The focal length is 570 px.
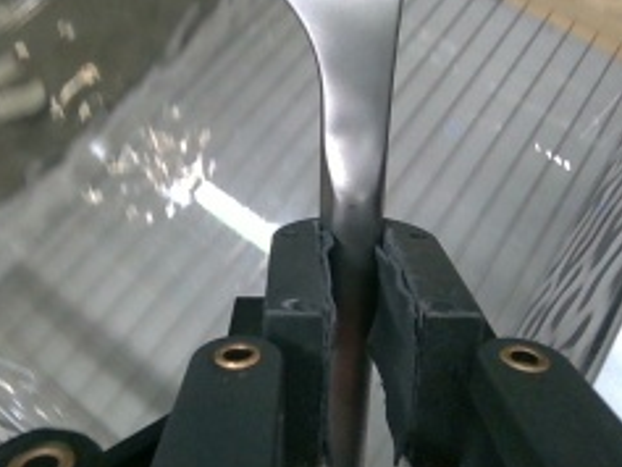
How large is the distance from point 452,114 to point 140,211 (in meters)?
0.12

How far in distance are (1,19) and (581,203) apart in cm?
19.5

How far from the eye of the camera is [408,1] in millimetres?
239

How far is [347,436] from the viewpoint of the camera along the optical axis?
10.4cm

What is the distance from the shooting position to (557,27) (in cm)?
23.6

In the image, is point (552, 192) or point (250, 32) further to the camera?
point (250, 32)

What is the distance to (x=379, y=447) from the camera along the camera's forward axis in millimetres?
171

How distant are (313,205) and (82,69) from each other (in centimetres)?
9.0

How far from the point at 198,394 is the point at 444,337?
32 mm

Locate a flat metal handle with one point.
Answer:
(345, 66)

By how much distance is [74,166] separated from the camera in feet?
0.66

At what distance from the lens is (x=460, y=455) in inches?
3.00

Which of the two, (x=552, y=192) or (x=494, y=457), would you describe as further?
(x=552, y=192)

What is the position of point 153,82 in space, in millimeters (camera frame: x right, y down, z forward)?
(-59, -57, 211)

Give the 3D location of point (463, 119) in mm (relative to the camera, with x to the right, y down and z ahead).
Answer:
(57, -43, 217)

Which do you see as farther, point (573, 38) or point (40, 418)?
point (573, 38)

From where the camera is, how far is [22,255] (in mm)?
190

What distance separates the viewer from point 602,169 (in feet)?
0.69
